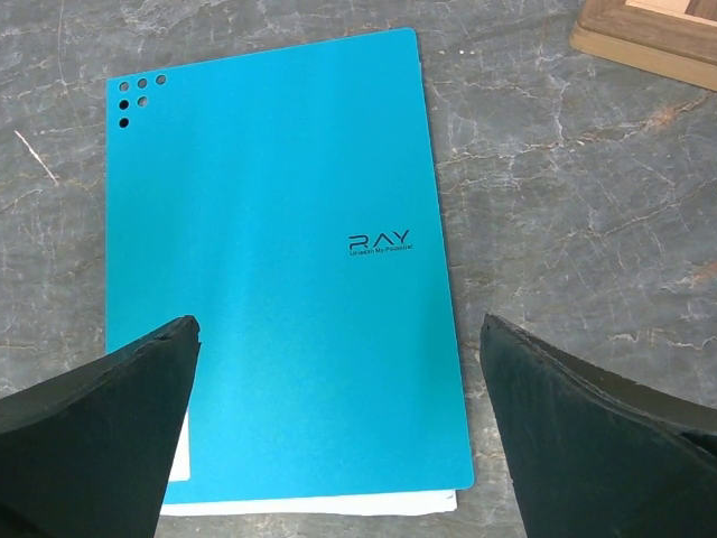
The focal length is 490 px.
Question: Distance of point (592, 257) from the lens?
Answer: Roughly 0.304 meters.

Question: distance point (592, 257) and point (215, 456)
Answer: Roughly 0.269 meters.

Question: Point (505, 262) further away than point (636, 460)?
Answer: Yes.

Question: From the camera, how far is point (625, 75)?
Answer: Roughly 0.318 meters.

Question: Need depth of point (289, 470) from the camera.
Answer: Roughly 0.299 meters.

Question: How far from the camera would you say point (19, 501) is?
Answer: Roughly 0.066 meters.

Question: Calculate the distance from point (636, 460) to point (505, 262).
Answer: Roughly 0.247 meters.

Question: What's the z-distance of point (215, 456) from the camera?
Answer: Roughly 0.306 meters.

